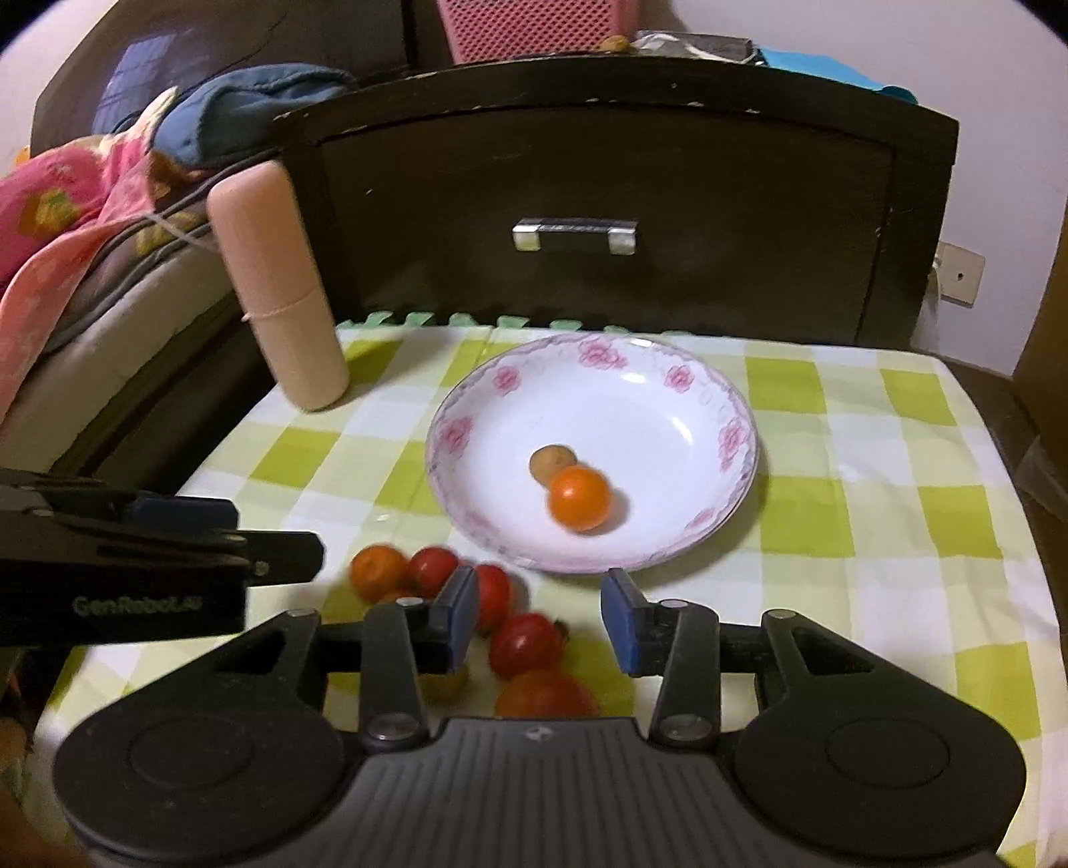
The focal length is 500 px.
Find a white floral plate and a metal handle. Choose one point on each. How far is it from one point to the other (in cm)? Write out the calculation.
White floral plate: pixel (643, 411), depth ≈ 30.9 cm
Metal handle: pixel (535, 233), depth ≈ 33.6 cm
Gap across the image ≈ 15.1 cm
Depth gap = 33.6 - 30.9 = 2.7 cm
Total distance = sqrt(gap across the image^2 + depth gap^2) = sqrt(15.1^2 + 2.7^2) = 15.3 cm
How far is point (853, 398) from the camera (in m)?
0.297
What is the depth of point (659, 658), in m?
0.097
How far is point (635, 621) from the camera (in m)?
0.101
